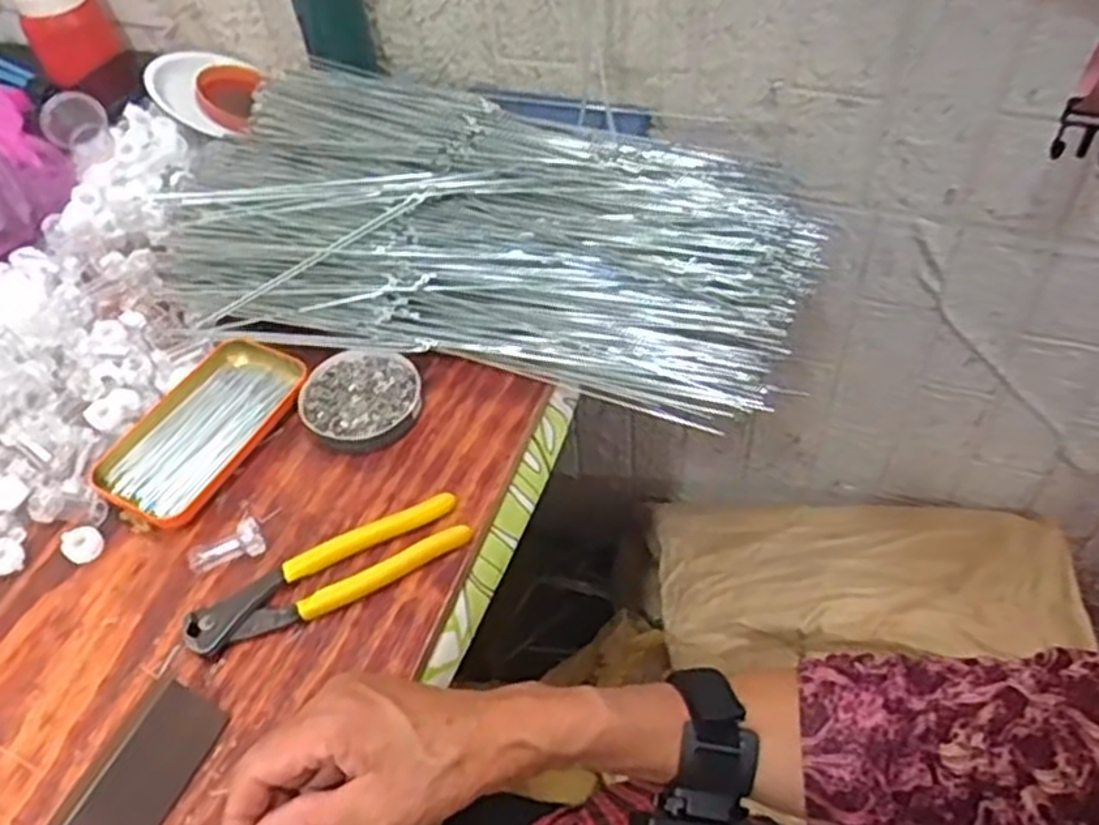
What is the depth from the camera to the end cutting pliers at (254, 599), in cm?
50.5
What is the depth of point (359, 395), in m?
0.585
